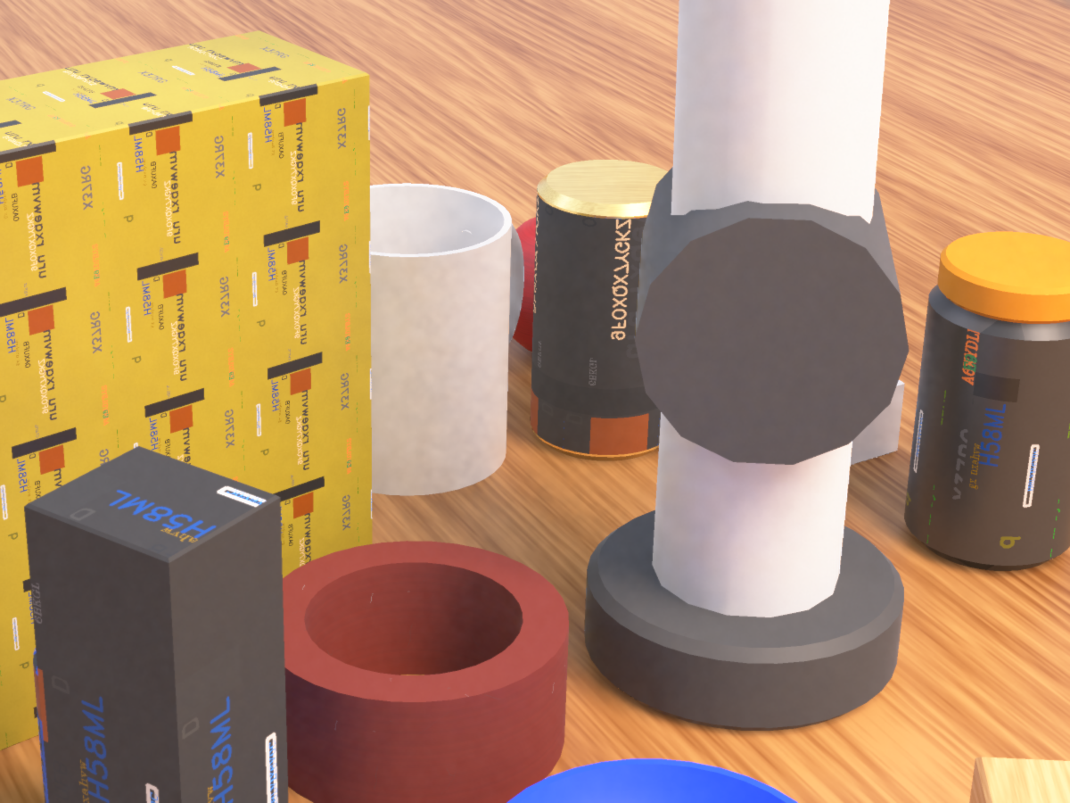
From this vantage point, how far off is the can at 591,311 (cm)? Round it. Write numbers in words. ninety-four centimetres
From this vantage point, how far off is the jar at 994,405 (cm)? Round it. Write numbers in words. eighty-six centimetres
From this vantage point, how far off is the mug at 440,335 (cm)? Round it. Write numbers in words. ninety-one centimetres
From this vantage point, how far off is pixel 143,355 (cm)? Round it. Write numbers in words. seventy-four centimetres
From this vantage point, how far off is pixel 417,591 (cm)? Round it. Write numbers in words. eighty centimetres
From this vantage point, how far off is pixel 907,172 (cm)? Round it. Write numbers in words. one hundred thirty-four centimetres
